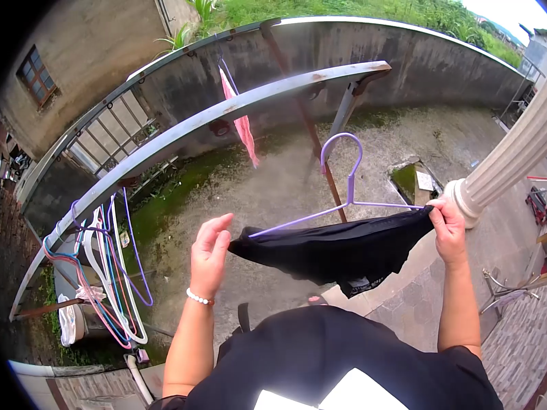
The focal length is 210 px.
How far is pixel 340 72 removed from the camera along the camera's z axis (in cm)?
27.5

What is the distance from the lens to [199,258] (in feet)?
1.033

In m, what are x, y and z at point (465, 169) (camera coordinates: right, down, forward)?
(2.323, -0.486, 1.753)

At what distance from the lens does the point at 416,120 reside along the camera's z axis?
1969 millimetres

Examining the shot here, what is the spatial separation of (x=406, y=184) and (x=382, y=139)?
57.2 centimetres

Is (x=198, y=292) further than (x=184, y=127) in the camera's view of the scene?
Yes

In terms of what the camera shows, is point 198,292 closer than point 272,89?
No

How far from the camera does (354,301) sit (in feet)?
3.997

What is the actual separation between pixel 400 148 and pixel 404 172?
0.324m

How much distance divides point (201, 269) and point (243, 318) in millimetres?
163

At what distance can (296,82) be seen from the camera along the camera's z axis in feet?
0.879

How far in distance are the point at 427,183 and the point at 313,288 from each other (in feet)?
4.876

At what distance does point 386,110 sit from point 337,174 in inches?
45.96

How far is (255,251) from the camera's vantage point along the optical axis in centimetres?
38.2

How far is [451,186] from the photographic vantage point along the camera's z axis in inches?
53.05

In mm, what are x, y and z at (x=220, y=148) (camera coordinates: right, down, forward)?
(-528, -553, 1973)

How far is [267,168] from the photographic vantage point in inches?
72.14

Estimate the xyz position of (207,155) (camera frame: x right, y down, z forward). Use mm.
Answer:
(-652, -484, 1949)

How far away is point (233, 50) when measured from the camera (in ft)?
3.834

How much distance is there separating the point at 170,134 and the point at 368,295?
1.419 m
